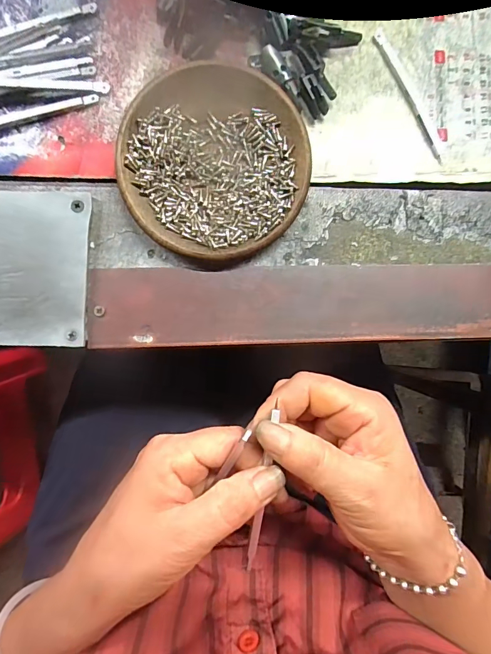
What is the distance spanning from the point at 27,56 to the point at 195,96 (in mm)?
107

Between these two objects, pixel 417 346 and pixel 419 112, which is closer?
pixel 419 112

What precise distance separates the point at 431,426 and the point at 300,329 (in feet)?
2.57

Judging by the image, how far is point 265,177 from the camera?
9.69 inches

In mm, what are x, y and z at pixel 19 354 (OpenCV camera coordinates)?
(-436, 54, 759)

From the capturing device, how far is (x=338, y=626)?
0.26 meters

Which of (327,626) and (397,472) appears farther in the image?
(327,626)

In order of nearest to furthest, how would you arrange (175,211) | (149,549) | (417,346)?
(149,549)
(175,211)
(417,346)

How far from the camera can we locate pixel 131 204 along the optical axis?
23.7 cm

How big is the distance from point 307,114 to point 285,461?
0.22 metres

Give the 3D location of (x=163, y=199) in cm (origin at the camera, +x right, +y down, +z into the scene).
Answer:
(-5.1, -7.9, 24.4)

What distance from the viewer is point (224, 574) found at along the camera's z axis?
27.3 centimetres

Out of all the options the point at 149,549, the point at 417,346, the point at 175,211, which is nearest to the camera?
the point at 149,549

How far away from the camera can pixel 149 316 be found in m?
0.25

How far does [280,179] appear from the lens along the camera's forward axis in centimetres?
24.6

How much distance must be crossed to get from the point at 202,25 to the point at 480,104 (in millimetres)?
189

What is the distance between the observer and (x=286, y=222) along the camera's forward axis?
0.24 m

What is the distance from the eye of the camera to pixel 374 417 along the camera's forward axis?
0.679 feet

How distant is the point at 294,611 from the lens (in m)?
0.27

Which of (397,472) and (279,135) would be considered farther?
(279,135)

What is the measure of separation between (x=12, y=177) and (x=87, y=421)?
0.23 meters

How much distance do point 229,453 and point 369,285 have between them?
138mm

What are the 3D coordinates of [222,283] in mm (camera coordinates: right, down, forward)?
(-15, -28, 252)
